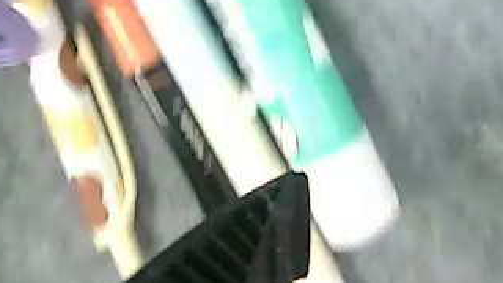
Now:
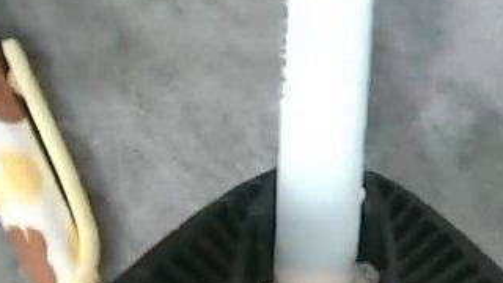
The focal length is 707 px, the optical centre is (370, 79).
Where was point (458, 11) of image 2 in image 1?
[375, 93]
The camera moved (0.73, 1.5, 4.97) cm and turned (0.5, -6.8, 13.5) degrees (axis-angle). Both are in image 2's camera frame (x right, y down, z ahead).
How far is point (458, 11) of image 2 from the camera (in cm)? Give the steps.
Match in image 1: (375, 93)
Lens distortion: small
With the camera's turn undone = (375, 93) rotated by (-0.5, 6.8, -13.5) degrees = (463, 88)
Shift in y = 88 - 11 = 77 px
Pixels from centre = 88 - 79 = 9 px
Depth = (focal length * move down - pixels from centre * move ahead) / shift = (707 * 1.5 - 9 * 4.97) / 77 = (1060.5 - 44.73) / 77 = 1015.77 / 77 = 13.2 cm
